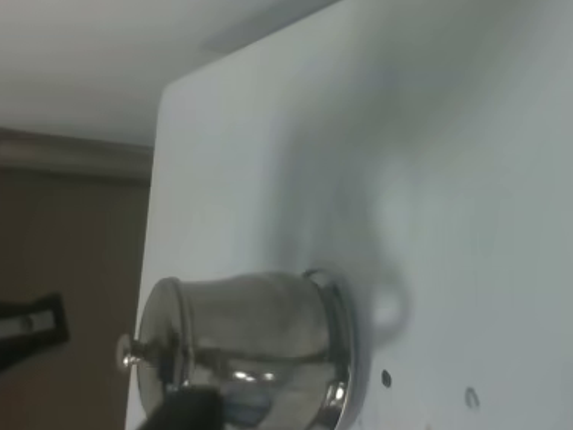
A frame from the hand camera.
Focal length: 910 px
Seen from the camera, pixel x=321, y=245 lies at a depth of 547 millimeters.
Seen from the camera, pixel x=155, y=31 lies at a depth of 691 millimeters.
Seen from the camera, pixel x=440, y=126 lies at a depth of 442 millimeters.
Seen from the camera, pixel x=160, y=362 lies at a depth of 436 millimeters.
